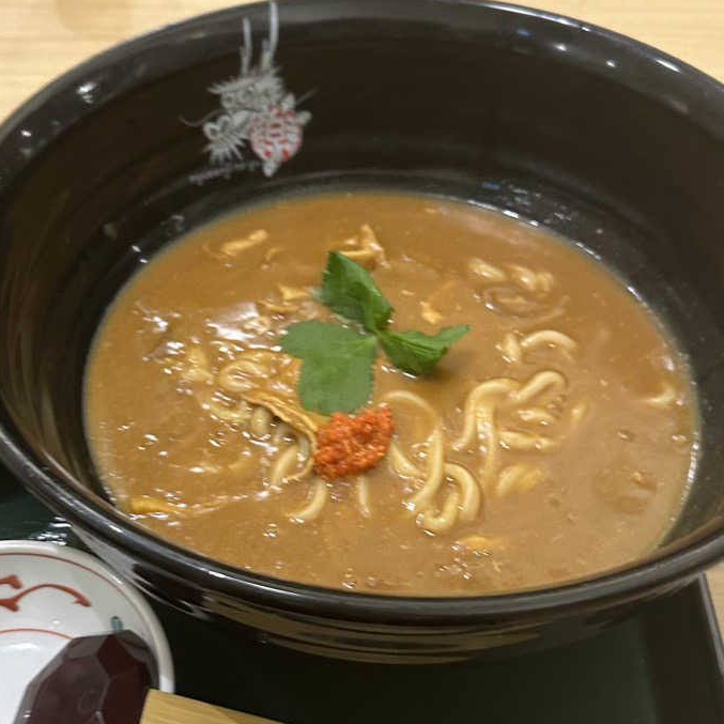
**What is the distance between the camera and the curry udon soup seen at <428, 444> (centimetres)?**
44.5

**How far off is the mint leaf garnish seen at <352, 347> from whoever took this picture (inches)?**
18.3

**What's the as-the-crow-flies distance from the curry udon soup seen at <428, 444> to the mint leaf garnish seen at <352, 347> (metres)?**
0.045

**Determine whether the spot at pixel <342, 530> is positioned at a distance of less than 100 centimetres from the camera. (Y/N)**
Y

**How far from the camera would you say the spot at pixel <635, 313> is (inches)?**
19.3

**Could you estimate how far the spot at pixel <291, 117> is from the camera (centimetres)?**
52.2

